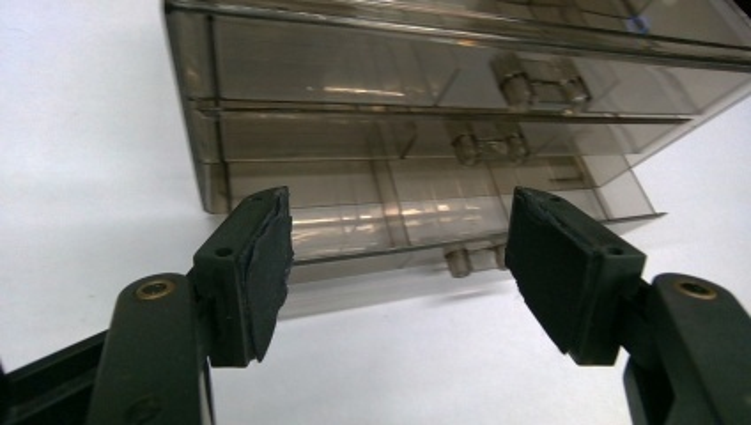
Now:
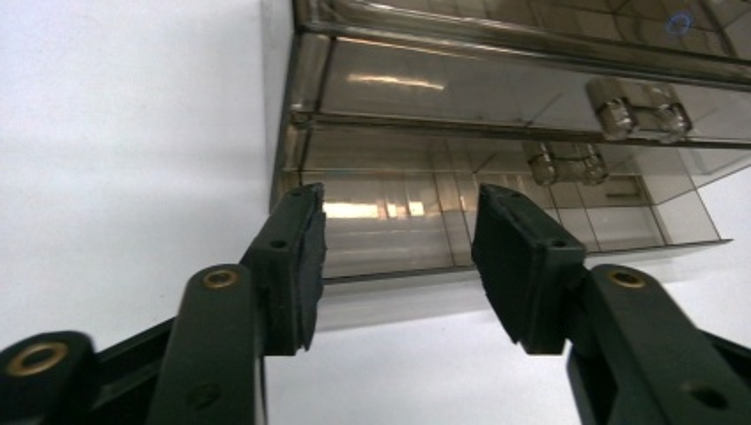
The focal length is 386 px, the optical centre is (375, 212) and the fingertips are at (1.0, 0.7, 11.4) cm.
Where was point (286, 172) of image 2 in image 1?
[210, 165]
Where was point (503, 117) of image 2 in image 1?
[411, 97]
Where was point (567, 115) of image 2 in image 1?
[473, 93]
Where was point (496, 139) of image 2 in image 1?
[414, 121]
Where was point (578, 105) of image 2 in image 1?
[482, 82]
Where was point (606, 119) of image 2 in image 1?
[508, 93]
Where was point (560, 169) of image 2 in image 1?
[483, 150]
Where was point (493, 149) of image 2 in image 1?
[413, 132]
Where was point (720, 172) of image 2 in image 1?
[647, 150]
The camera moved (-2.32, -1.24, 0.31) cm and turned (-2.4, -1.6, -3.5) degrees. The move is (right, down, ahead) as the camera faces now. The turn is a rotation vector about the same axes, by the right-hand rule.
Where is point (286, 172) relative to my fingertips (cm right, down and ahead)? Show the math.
Match in image 1: (210, 165)
Lens distortion: small
With the camera's turn undone = (210, 165) rotated by (2.4, 1.6, 3.5) degrees = (225, 139)
Disparity in x = 225 - 286 = -61 px
Pixels from centre = 225 - 375 = -150 px
Depth = (focal length · move right - pixels from centre · move ahead) / disparity = (386 · (-2.32) - (-150) · 0.31) / (-61) = (-895.52 - (-46.5)) / (-61) = -849.02 / (-61) = 13.9 cm
Right of the camera = (x - centre x) · depth / focal length = (286 - 375) · 13.9 / 386 = -3.2 cm
Down from the camera = (y - centre y) · depth / focal length = (172 - 212) · 13.9 / 386 = -1.4 cm
Offset = (right, down, depth) - fingertips = (-3.2, -1.4, 13.9) - (1.0, 0.7, 11.4) = (-4.2, -2.1, 2.5) cm
Between the fingers? no
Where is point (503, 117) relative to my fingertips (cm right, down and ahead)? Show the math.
Match in image 1: (411, 97)
Lens distortion: small
With the camera's turn undone = (411, 97) rotated by (2.4, 1.6, 3.5) degrees = (430, 82)
Disparity in x = 430 - 503 = -73 px
Pixels from centre = 430 - 375 = 55 px
Depth = (focal length · move right - pixels from centre · move ahead) / disparity = (386 · (-2.32) - 55 · 0.31) / (-73) = (-895.52 - 17.05) / (-73) = -912.57 / (-73) = 12.5 cm
Right of the camera = (x - centre x) · depth / focal length = (503 - 375) · 12.5 / 386 = 4.1 cm
Down from the camera = (y - centre y) · depth / focal length = (117 - 212) · 12.5 / 386 = -3.1 cm
Offset = (right, down, depth) - fingertips = (4.1, -3.1, 12.5) - (1.0, 0.7, 11.4) = (3.1, -3.8, 1.1) cm
Between the fingers? no
